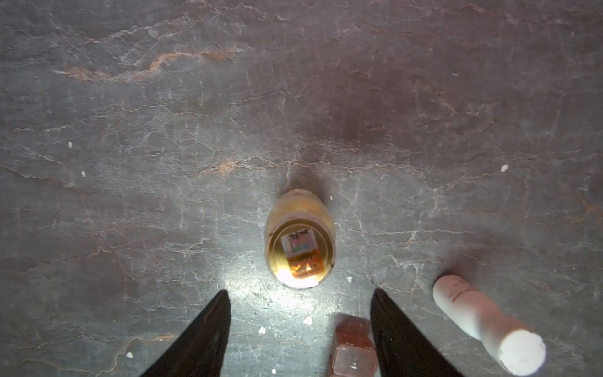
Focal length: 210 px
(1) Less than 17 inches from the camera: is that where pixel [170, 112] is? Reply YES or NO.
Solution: YES
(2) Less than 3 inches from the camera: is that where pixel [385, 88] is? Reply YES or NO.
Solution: NO
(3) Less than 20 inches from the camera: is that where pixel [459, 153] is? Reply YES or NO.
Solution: YES
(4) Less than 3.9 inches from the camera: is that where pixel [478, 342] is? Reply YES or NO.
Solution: NO
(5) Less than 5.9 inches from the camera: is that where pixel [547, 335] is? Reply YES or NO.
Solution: NO
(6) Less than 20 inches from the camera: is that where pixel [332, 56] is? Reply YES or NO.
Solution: YES
